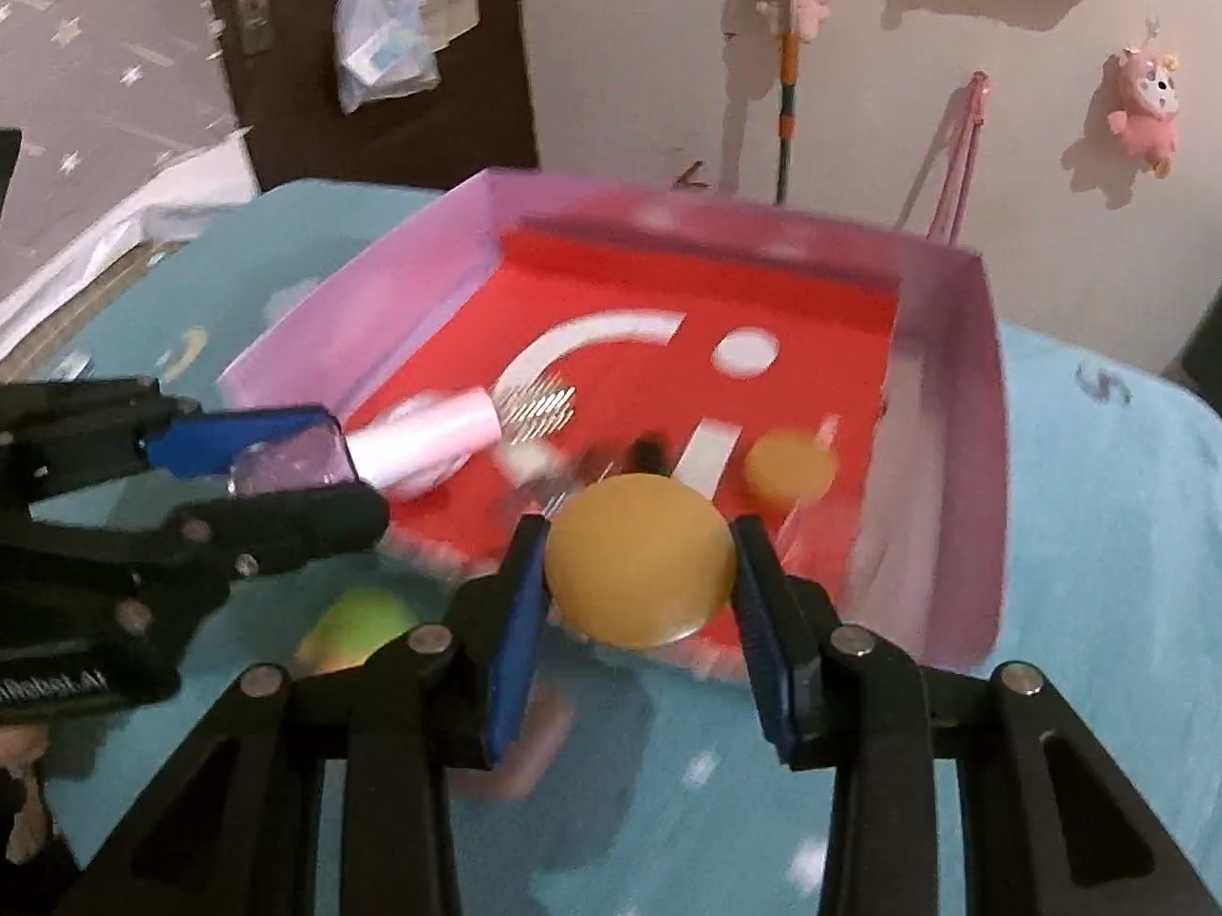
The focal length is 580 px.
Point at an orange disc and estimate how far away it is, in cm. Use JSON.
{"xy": [789, 471], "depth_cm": 23.1}
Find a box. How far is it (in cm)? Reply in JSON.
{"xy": [960, 485], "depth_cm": 21.5}
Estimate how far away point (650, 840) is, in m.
0.145
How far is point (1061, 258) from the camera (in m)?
1.037
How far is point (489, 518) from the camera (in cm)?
24.1
